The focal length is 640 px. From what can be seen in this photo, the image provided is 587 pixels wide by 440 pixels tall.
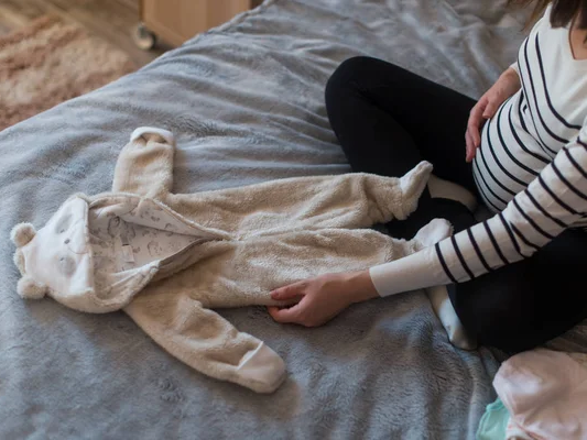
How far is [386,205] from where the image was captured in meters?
1.06

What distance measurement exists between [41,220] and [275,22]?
740 mm

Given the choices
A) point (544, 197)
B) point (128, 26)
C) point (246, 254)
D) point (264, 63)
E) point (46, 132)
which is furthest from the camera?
point (128, 26)

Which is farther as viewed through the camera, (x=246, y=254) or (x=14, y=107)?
(x=14, y=107)

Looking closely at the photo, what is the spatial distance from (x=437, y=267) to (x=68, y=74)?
1.42 metres

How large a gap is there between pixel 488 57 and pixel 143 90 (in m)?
0.76

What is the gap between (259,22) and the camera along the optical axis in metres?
1.46

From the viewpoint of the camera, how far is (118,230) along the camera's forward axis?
954 mm

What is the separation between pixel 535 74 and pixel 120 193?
64 cm

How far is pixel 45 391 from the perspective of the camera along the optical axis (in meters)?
0.80

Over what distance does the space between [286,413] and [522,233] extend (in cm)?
38

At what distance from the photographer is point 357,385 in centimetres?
86

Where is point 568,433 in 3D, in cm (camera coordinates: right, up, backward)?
(34, -27, -79)

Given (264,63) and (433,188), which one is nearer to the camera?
(433,188)

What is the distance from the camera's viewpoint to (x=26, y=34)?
6.56 feet

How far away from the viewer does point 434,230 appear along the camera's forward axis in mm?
1000

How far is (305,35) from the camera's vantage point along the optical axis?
1.44 metres

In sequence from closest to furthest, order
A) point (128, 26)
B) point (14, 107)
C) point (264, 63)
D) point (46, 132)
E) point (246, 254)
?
point (246, 254) < point (46, 132) < point (264, 63) < point (14, 107) < point (128, 26)

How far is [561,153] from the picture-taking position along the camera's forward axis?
2.55 feet

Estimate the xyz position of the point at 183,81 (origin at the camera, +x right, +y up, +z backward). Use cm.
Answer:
(-22, 28, -128)

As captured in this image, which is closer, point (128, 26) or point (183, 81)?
point (183, 81)

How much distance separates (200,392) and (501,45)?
3.58 ft

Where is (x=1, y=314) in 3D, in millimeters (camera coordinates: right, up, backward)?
(-392, -126, -862)
